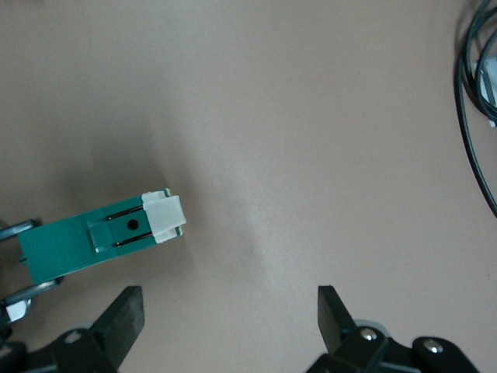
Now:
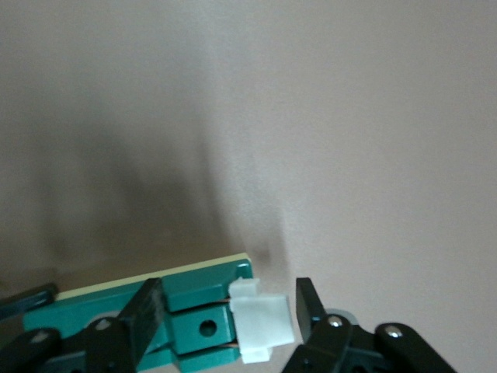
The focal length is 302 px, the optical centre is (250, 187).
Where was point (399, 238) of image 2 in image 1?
[282, 167]
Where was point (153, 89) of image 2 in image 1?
[89, 83]
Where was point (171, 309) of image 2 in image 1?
[107, 215]
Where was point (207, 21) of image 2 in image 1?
[121, 32]
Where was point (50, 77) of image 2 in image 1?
[17, 83]
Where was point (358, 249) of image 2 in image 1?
[252, 178]
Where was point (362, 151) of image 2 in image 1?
[245, 108]
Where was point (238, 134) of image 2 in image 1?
[152, 106]
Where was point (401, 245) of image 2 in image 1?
[285, 172]
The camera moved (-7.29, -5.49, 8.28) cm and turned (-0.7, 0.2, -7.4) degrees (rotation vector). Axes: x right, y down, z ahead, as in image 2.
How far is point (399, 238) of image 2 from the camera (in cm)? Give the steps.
In image 1: (282, 167)
Lens distortion: small
Corrected for the turn = (282, 167) rotated by (0.7, -0.2, 7.4) degrees = (284, 168)
Disparity in x = 284 - 399 = -115 px
Pixels from centre = 284 - 250 = 34 px
Depth = (focal length * move right - pixels from centre * move ahead) / disparity = (302 * (-7.29) - 34 * 8.28) / (-115) = (-2201.58 - 281.52) / (-115) = -2483.1 / (-115) = 21.6 cm
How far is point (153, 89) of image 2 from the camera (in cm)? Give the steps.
In image 1: (89, 83)
Lens distortion: small
Corrected for the turn = (89, 83) rotated by (0.7, -0.2, 7.4) degrees = (102, 59)
Disparity in x = 102 - 153 = -51 px
Pixels from centre = 102 - 250 = -148 px
Depth = (focal length * move right - pixels from centre * move ahead) / disparity = (302 * (-7.29) - (-148) * 8.28) / (-51) = (-2201.58 - (-1225.44)) / (-51) = -976.14 / (-51) = 19.1 cm
